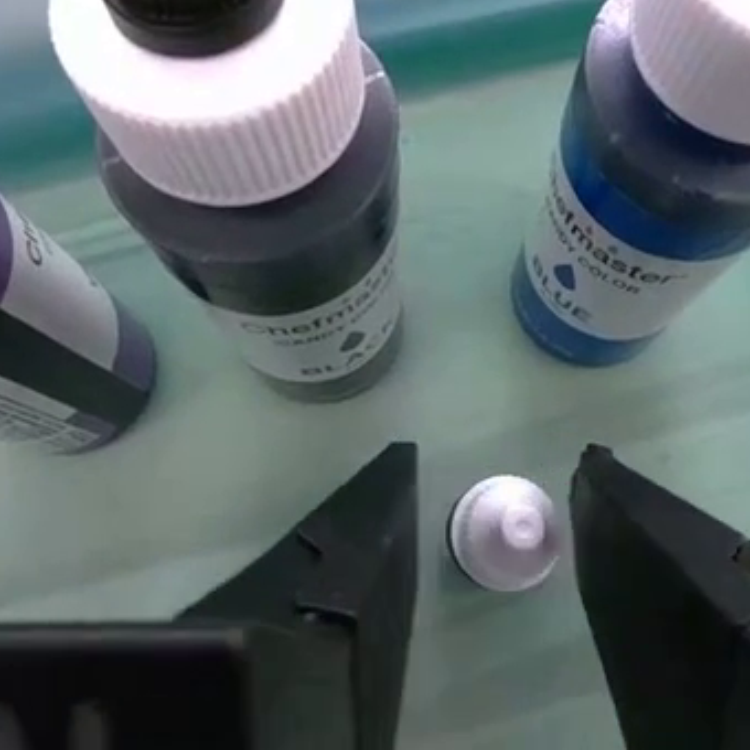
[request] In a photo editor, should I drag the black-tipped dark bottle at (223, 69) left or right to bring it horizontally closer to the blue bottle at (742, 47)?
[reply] right
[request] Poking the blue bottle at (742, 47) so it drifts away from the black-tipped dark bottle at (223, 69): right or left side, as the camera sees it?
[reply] left
